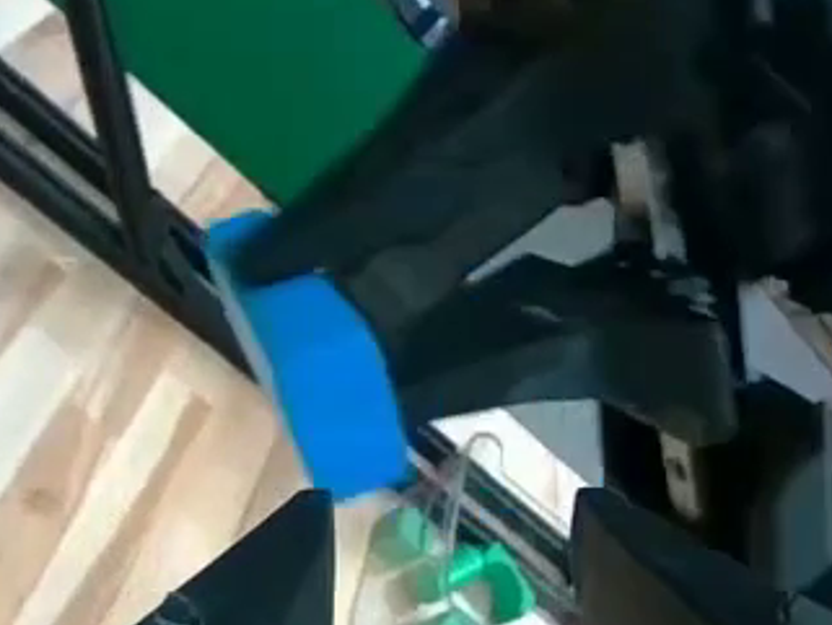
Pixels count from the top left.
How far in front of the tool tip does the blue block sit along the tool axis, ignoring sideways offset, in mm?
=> 22
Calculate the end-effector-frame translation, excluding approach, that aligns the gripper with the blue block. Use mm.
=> left 24, up 21
